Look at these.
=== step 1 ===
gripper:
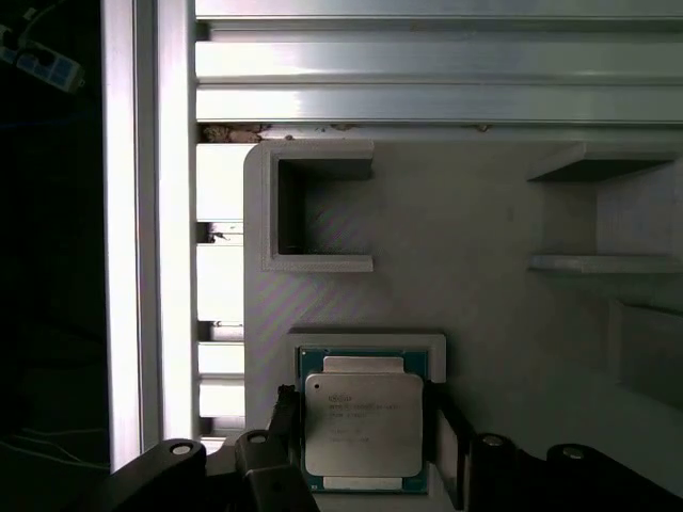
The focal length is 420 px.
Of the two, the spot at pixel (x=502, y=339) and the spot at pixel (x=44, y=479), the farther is the spot at pixel (x=44, y=479).
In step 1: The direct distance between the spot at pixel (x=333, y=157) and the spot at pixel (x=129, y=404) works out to 0.132 meters.
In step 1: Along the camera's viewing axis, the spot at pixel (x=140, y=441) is 0.173 meters out.
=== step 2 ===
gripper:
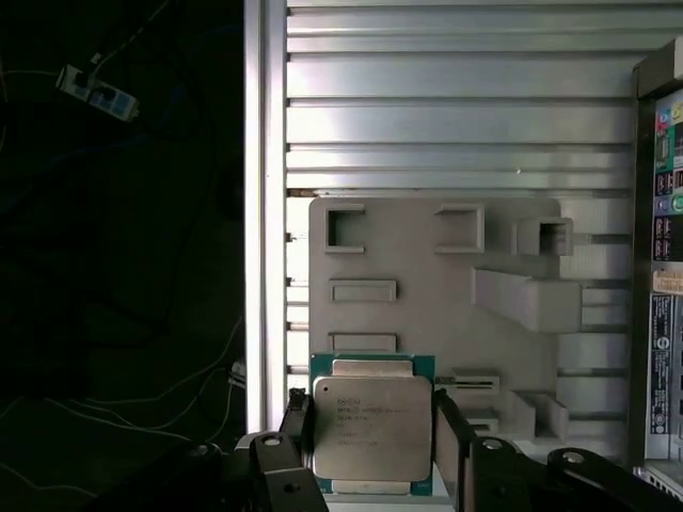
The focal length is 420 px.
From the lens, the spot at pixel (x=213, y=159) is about 1.199 meters away.
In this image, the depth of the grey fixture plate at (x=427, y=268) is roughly 0.368 meters.
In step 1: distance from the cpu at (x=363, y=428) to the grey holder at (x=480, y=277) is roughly 0.071 meters
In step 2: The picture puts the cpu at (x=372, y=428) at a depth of 0.148 meters.
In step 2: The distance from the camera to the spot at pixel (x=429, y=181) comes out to 0.372 meters.
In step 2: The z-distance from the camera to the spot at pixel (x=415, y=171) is 0.372 meters.
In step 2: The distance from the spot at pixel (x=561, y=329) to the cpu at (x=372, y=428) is 0.138 meters.
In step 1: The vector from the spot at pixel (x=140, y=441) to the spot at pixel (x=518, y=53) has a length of 0.218 meters.
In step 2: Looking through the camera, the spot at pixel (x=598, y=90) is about 0.361 meters away.
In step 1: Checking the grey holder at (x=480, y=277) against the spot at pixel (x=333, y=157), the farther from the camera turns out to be the grey holder at (x=480, y=277).
